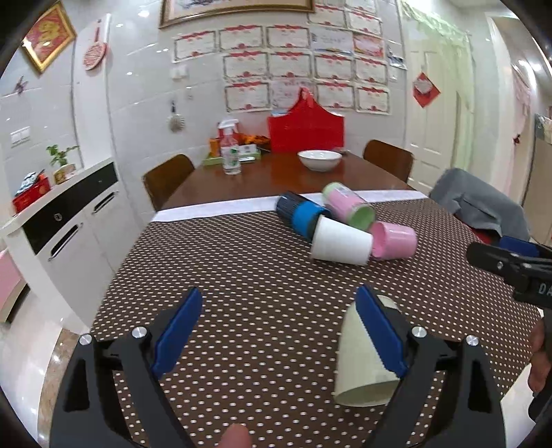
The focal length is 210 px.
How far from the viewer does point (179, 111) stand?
41.94 inches

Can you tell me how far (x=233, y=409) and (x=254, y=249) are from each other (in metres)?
0.278

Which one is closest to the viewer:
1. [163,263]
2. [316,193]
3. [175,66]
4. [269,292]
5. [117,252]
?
[269,292]

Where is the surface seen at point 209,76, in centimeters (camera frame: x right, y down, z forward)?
(-40.7, -92.8, 98.0)

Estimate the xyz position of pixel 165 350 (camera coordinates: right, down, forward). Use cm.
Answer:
(-4.5, 4.7, 6.6)

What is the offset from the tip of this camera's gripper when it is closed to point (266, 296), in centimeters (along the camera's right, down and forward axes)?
(-1.6, 5.9, 16.5)

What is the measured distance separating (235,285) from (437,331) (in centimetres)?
30.9

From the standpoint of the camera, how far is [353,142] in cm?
129.8

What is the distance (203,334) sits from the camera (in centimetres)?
24.1

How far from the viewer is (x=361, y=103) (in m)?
1.152

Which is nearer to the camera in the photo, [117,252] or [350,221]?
[350,221]

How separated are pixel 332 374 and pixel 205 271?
0.256 metres

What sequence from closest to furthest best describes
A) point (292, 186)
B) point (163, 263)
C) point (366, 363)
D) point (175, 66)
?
point (366, 363), point (163, 263), point (292, 186), point (175, 66)

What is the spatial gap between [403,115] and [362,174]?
989mm

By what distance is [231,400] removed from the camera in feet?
0.549

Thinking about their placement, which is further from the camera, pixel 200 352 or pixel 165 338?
pixel 200 352

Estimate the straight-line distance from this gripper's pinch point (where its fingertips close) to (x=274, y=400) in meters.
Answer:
0.146

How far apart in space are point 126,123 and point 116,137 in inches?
5.16

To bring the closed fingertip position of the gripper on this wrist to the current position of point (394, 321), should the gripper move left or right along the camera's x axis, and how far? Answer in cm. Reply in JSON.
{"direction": "right", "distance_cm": 5.2}

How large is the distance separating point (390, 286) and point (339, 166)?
676 mm

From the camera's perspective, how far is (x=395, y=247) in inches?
12.16

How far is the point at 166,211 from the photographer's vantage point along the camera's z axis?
1.831ft

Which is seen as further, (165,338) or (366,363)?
(366,363)

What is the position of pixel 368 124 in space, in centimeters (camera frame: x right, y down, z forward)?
(62.4, -73.3, 123.6)

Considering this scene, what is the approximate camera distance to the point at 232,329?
25.0 centimetres

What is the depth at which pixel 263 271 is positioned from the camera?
0.341m

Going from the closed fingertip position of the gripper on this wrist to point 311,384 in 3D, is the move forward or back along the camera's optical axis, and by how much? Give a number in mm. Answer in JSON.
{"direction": "forward", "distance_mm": 52}
